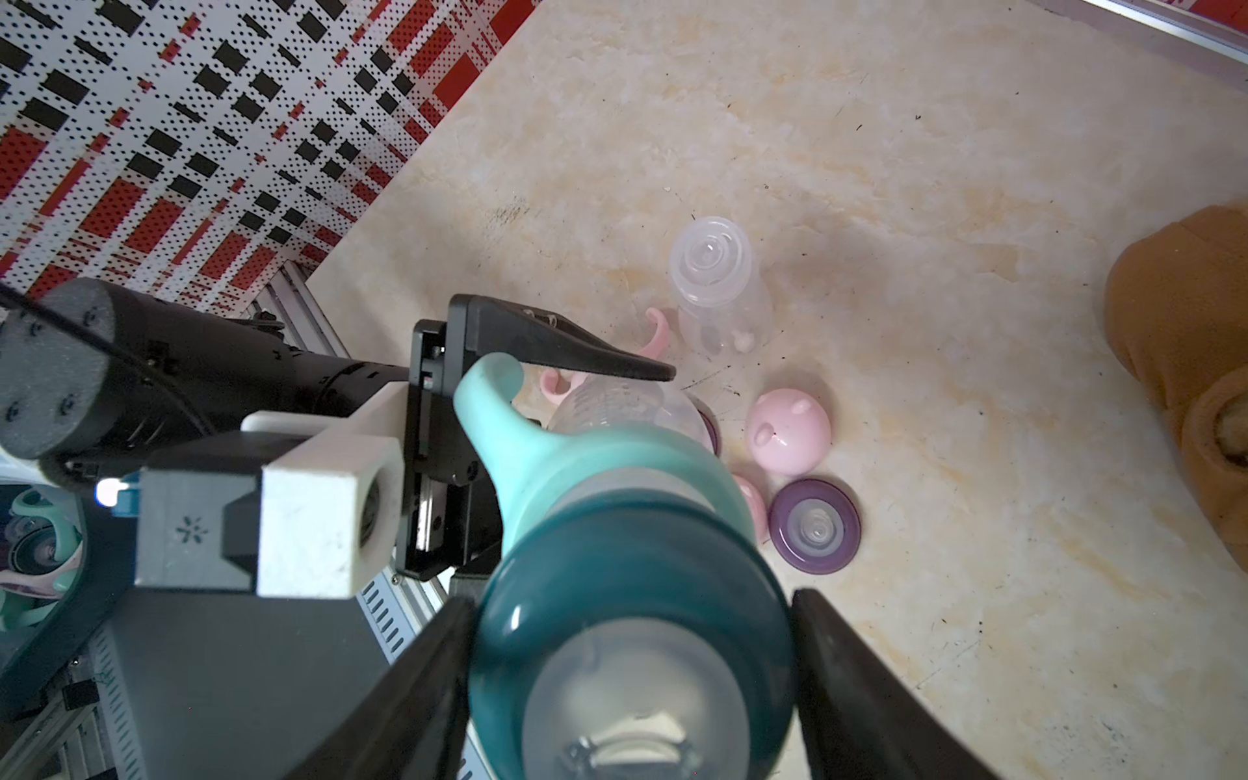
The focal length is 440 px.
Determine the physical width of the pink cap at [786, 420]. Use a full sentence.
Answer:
The real width of the pink cap at [786, 420] is roughly 63 mm.
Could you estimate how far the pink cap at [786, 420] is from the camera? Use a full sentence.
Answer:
The z-distance from the camera to the pink cap at [786, 420] is 331 mm.
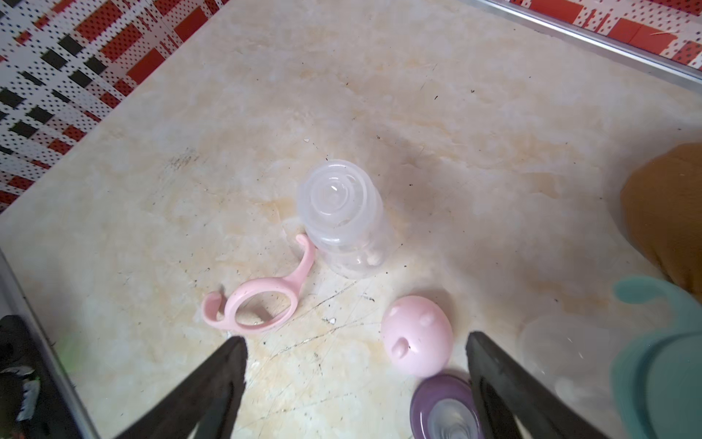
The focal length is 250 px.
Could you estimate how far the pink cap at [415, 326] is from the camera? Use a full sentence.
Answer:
The z-distance from the camera to the pink cap at [415, 326] is 211 mm.
